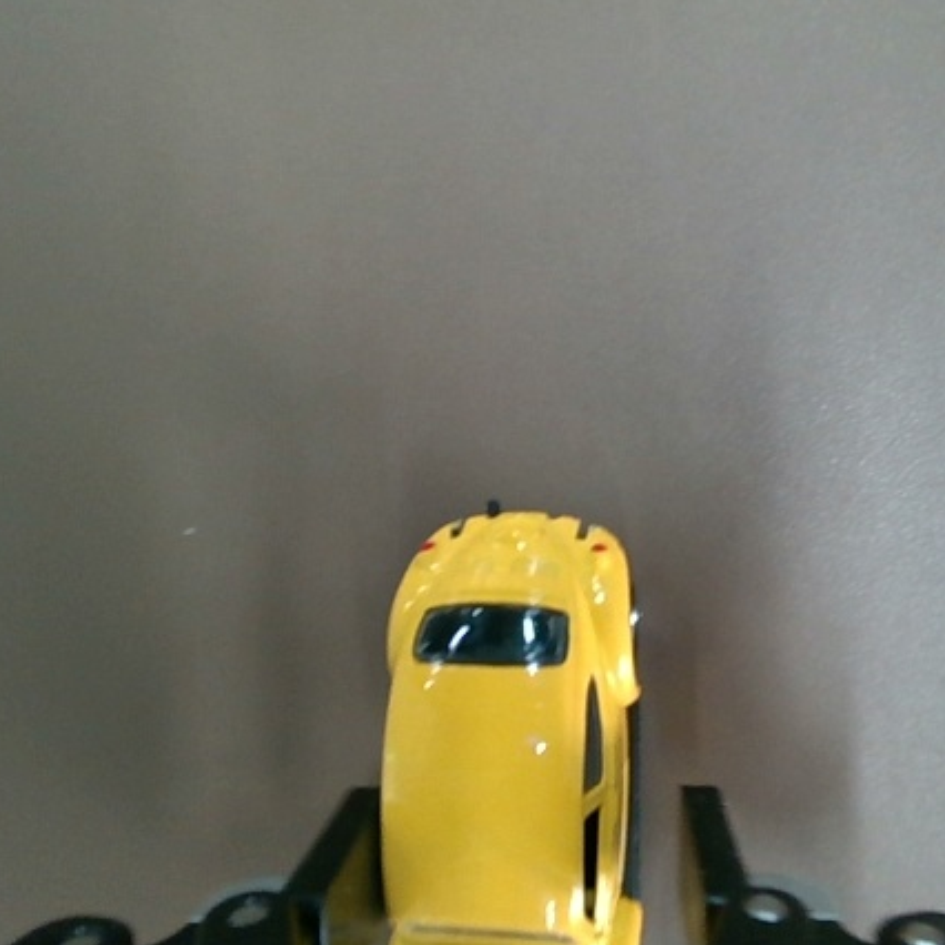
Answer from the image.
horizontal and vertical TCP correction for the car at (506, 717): 0 centimeters left, 3 centimeters up
